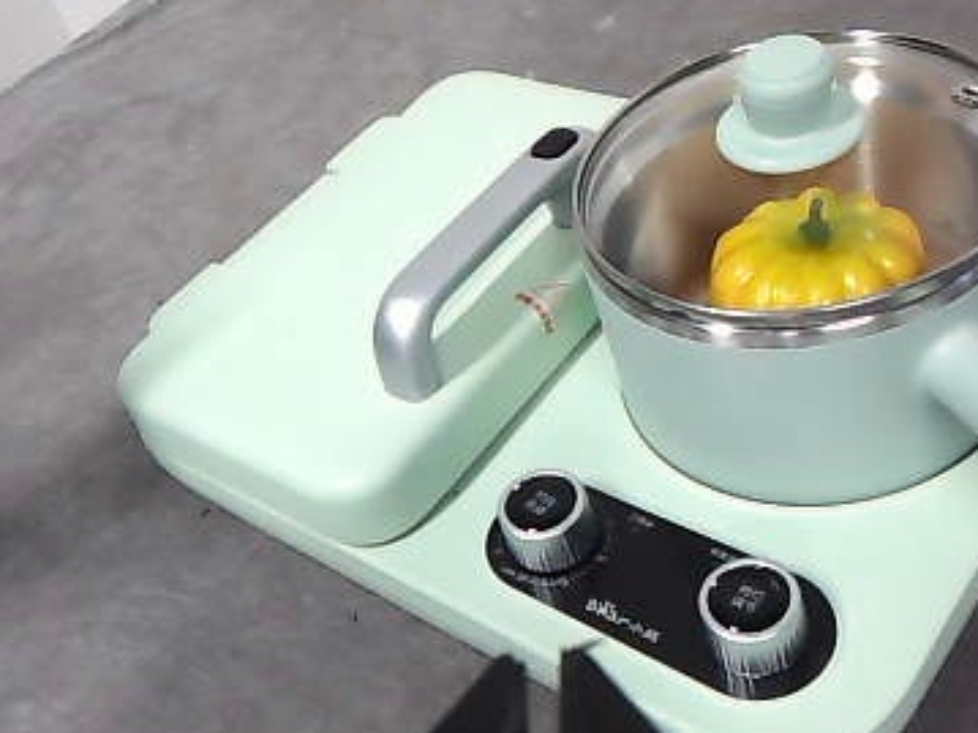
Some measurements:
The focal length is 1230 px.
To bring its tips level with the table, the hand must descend 29.6 cm.
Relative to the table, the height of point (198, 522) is 0.0 cm.
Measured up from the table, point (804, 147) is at 15.2 cm.
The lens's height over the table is 40.3 cm.
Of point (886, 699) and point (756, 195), point (756, 195) is higher.
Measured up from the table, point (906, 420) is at 9.1 cm.
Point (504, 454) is 5.4 cm above the table.
